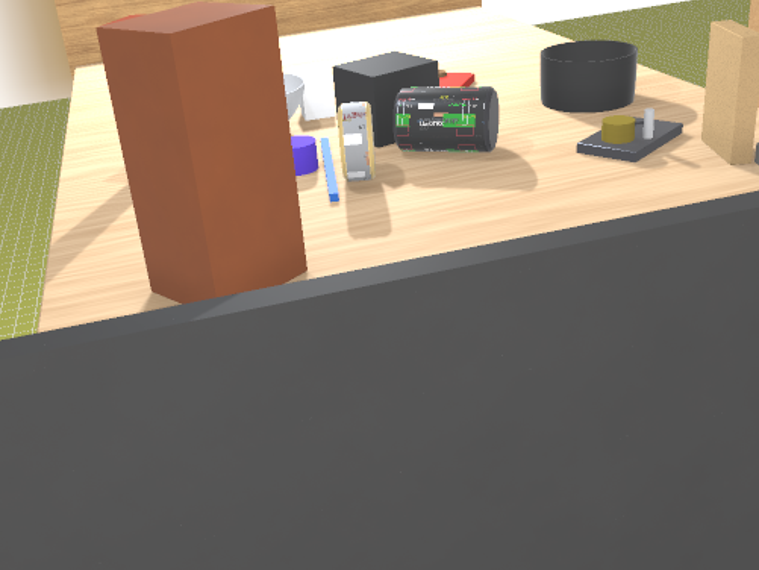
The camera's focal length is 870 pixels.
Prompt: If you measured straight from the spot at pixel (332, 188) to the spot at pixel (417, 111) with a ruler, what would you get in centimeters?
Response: 15 cm

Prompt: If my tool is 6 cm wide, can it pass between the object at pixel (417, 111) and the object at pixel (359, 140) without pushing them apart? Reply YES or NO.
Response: NO

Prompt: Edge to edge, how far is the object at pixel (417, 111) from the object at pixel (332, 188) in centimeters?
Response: 8 cm

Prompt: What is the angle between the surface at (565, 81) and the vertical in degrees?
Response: 1°

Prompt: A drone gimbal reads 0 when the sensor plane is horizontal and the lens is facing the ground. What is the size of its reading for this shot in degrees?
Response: 63°

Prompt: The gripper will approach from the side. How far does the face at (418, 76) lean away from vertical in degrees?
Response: 0°

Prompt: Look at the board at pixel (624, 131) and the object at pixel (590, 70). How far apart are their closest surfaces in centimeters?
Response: 6 cm

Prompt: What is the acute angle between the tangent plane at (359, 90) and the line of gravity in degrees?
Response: 0°

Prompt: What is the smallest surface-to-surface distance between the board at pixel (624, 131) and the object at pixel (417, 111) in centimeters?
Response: 9 cm

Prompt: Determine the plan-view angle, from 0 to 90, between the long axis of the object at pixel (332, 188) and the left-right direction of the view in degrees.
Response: 84°

